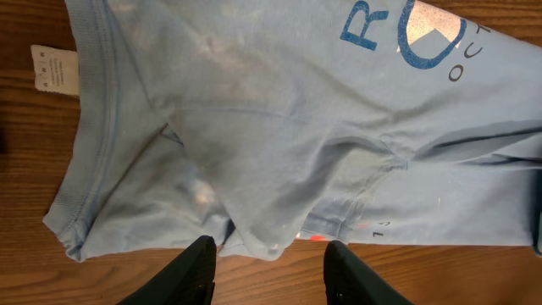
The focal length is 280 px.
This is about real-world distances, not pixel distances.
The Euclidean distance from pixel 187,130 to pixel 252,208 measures 7.4 cm.
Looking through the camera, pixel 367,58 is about 20.3 cm away.
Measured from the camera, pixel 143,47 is 16.9 cm away.
